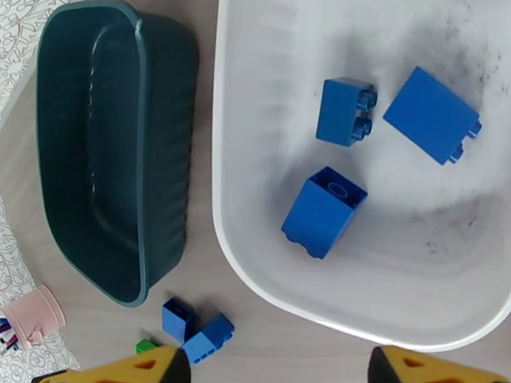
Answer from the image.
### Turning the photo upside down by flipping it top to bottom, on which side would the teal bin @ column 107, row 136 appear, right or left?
Left

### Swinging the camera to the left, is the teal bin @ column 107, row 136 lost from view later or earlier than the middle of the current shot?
Later

